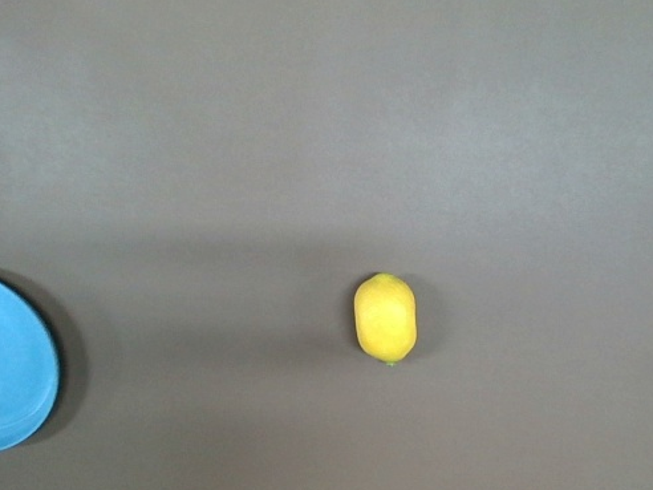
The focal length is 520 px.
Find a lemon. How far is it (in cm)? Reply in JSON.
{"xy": [385, 303], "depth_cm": 46.0}
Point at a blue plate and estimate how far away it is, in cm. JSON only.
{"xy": [13, 361], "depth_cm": 52.1}
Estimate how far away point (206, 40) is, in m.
0.46
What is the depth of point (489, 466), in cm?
55.8
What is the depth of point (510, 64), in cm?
46.6
